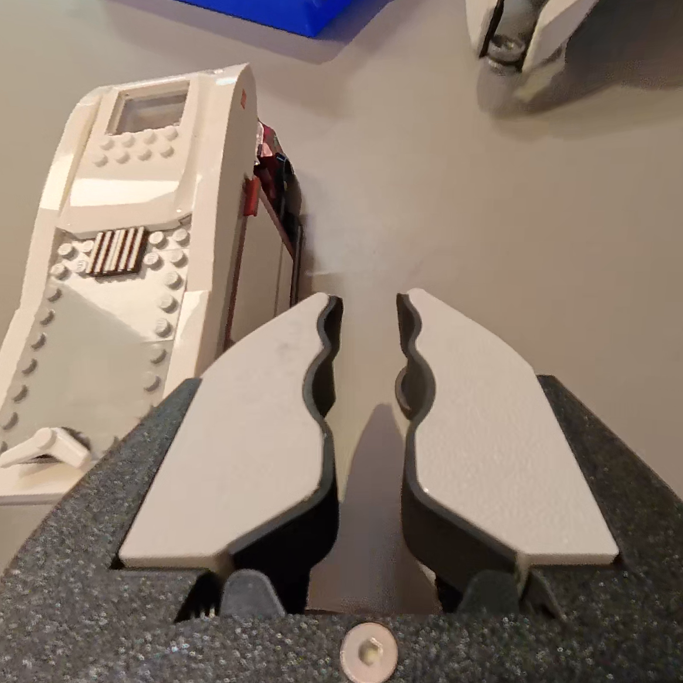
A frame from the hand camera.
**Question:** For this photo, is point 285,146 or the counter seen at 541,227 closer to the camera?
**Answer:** counter seen at 541,227

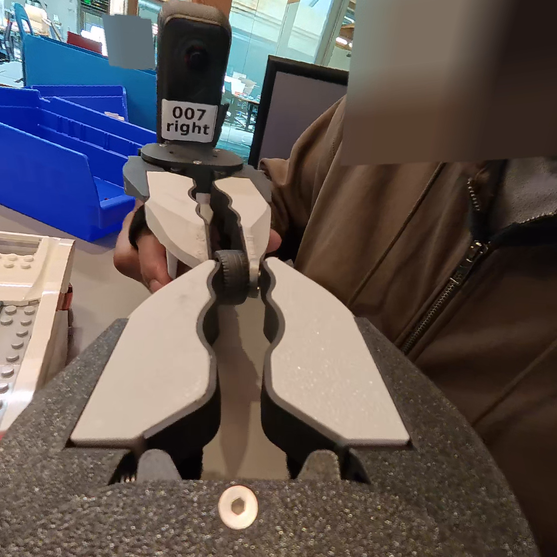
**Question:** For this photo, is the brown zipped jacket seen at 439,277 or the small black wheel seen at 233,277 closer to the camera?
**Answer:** small black wheel

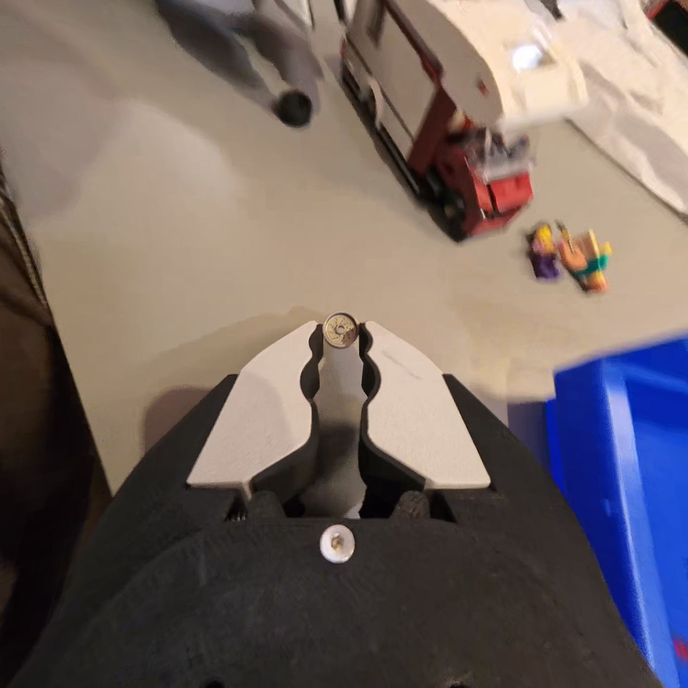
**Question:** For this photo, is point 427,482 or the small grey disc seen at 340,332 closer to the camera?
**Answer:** point 427,482

